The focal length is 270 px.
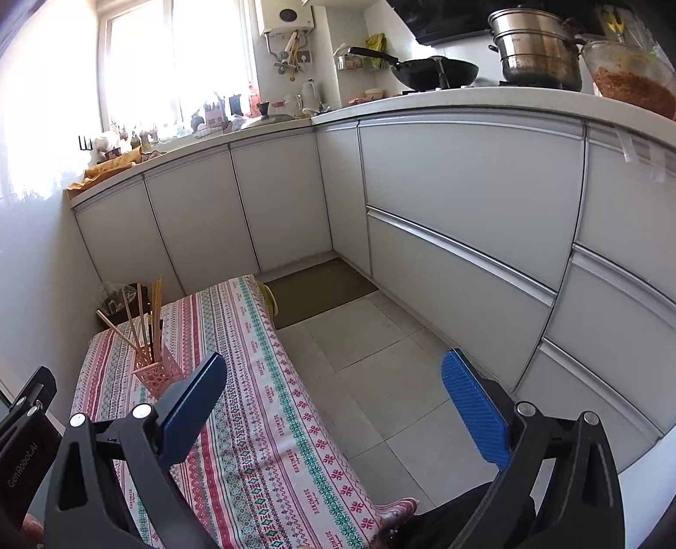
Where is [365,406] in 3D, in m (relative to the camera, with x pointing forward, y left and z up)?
(0.709, -0.082, -0.381)

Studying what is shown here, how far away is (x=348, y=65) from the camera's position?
115.9 cm

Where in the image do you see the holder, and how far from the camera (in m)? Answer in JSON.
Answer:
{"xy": [158, 373], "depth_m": 0.386}

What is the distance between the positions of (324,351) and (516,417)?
0.899 meters

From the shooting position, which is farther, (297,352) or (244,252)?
(244,252)

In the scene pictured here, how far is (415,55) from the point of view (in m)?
0.994

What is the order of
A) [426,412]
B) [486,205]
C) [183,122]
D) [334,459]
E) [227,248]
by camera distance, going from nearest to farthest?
[334,459] → [486,205] → [426,412] → [227,248] → [183,122]

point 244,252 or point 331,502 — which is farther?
point 244,252

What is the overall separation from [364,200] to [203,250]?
747 mm

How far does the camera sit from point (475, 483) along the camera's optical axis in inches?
17.37

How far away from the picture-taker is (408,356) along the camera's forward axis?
33.34 inches

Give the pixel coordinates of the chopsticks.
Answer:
(143, 316)

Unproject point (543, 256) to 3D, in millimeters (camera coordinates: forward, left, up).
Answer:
(403, -393, 37)

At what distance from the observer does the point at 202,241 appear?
1101 millimetres

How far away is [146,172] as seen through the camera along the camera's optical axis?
85.6cm

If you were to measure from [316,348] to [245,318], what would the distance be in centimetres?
38.1

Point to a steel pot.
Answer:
(535, 49)

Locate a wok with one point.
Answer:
(434,72)

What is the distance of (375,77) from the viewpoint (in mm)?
1301

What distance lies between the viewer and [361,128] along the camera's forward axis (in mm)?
803

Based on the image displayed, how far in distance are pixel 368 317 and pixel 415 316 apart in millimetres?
194
